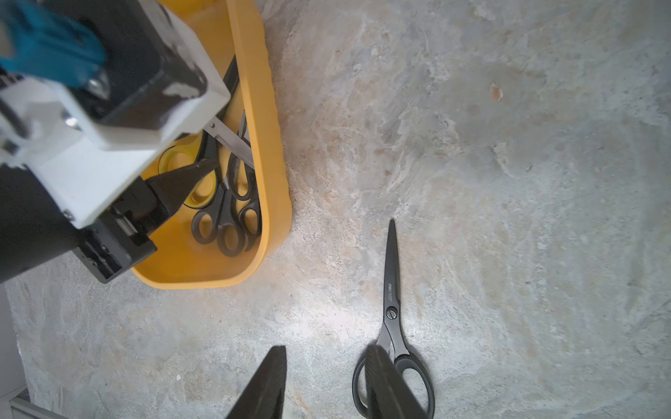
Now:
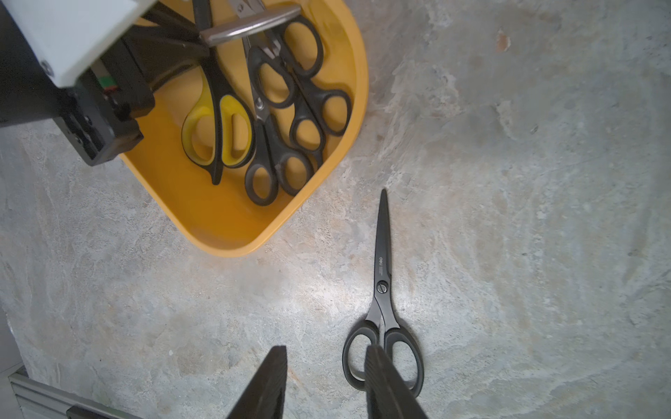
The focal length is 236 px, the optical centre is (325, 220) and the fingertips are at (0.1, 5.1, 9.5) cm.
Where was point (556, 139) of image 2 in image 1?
[549, 177]
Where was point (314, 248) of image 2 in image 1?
[325, 274]
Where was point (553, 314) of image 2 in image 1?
[560, 343]
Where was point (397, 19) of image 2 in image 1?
[402, 72]
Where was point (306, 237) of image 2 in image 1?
[318, 263]
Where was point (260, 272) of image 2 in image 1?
[272, 296]
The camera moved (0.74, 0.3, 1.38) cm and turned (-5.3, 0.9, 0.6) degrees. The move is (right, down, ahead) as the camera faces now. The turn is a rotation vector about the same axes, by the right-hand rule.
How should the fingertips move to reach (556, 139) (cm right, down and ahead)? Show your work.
Match in image 1: (549, 177)
Lens distortion: small, but non-square pixels can throw off triangulation
Estimated depth: about 15.0 cm
Right of the camera: about 14.7 cm
Down from the camera: about -4.8 cm
From the fingertips = (right, down, depth) - fingertips = (14.7, -4.8, 15.0) - (0.1, 5.1, 9.5) = (14.6, -9.9, 5.5) cm
Between the fingers? no
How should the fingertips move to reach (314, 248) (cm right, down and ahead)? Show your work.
Match in image 1: (325, 274)
Lens distortion: small
With the camera's turn undone = (325, 274) rotated by (5.3, -0.9, -0.6) degrees = (322, 251)
Disparity in x = 322 - 314 = 8 px, too small to triangulate
Estimated depth: about 21.9 cm
Right of the camera = (x - centre x) * depth / focal length = (314 - 325) * 21.9 / 236 = -1.0 cm
Down from the camera = (y - centre y) * depth / focal length = (248 - 220) * 21.9 / 236 = 2.6 cm
From the fingertips = (right, down, depth) - fingertips = (-1.0, 2.6, 21.9) - (0.1, 5.1, 9.5) = (-1.1, -2.5, 12.4) cm
Between the fingers? no
